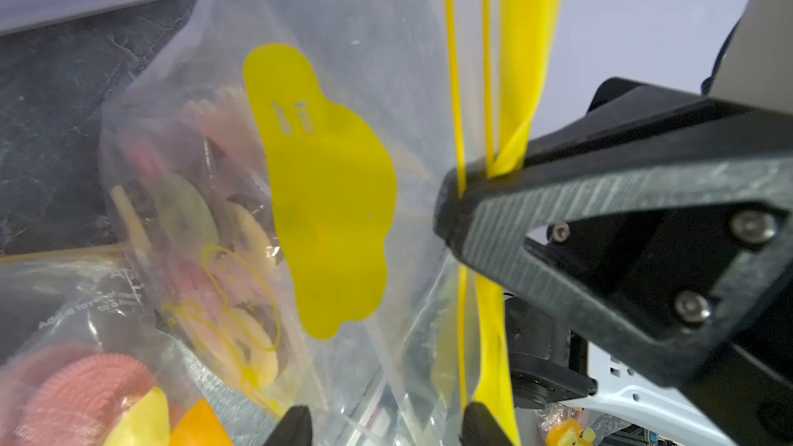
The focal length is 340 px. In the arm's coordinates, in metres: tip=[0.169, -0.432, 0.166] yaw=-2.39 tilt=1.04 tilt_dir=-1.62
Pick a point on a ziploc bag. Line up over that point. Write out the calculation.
Ziploc bag: pixel (57, 432)
Going straight down, the gripper lands at: (176, 362)
Error right in the image ≈ -0.051 m
Error up in the image ≈ -0.011 m
Image right, in the arm's axes = (cos(yaw), sin(yaw)) = (cos(-2.39), sin(-2.39)) = (-0.731, -0.683)
Image up, in the arm's axes = (-sin(yaw), cos(yaw)) = (0.683, -0.731)
Move = error right × image right + error up × image up = -0.051 × (-0.731, -0.683) + (-0.011) × (0.683, -0.731) = (0.030, 0.043) m
New position = tip + move = (0.169, -0.432) + (0.030, 0.043) = (0.199, -0.389) m
Length of the move = √(0.030² + 0.043²) = 0.052 m
Lined up before the move (within 0.02 m)? 0.052 ≥ 0.02, so no
